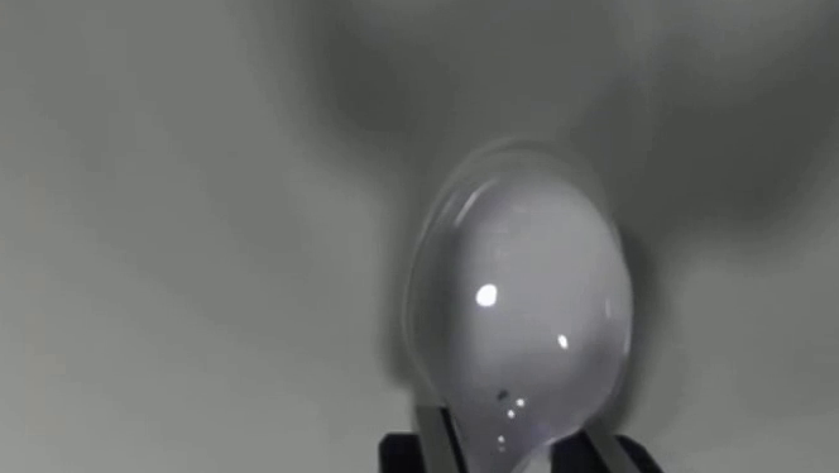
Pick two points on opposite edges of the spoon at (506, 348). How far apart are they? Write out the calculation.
True size ~ 4.1 cm
Edge pixels: (426, 382), (631, 298)
Size in the image = sqrt((631 - 426)**2 + (382 - 298)**2) = 222 px
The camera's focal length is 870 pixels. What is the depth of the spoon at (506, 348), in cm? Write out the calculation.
Distance from the camera = focal length * true size / size in the image = 870 * 4.1 / 222 = 16.1 cm
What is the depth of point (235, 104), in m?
0.157
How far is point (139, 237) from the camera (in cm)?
16.9
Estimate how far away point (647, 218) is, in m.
0.153
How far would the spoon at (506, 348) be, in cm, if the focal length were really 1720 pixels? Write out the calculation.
Distance from the camera = focal length * true size / size in the image = 1720 * 4.1 / 222 = 31.8 cm
